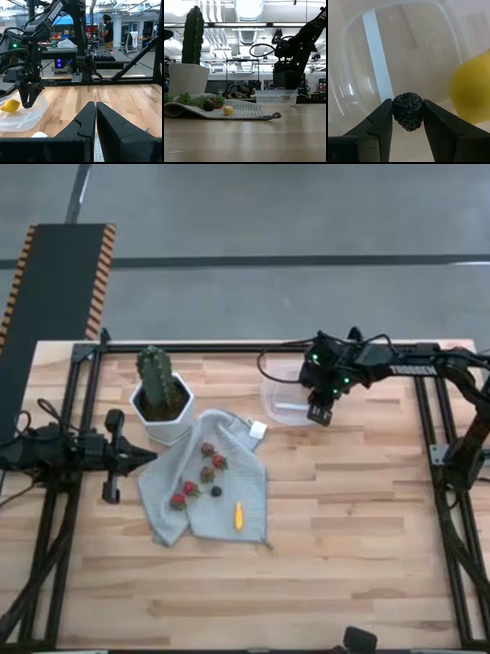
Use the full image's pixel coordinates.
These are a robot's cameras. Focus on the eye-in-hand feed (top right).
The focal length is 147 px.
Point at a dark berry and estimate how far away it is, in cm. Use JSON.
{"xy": [407, 110], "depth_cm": 9.5}
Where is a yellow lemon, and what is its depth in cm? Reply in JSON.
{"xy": [483, 89], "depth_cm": 9.5}
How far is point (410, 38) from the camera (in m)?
0.139
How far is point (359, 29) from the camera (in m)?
0.137
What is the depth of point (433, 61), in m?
0.137
